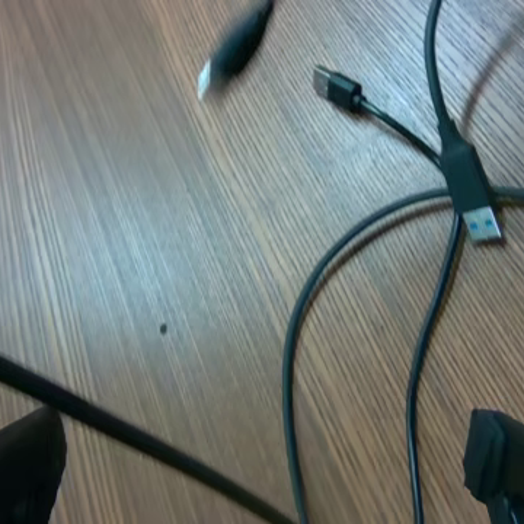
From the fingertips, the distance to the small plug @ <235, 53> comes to 23 centimeters.
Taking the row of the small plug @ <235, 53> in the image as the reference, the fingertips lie below it.
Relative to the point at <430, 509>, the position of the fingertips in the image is higher.
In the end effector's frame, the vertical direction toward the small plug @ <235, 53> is up.
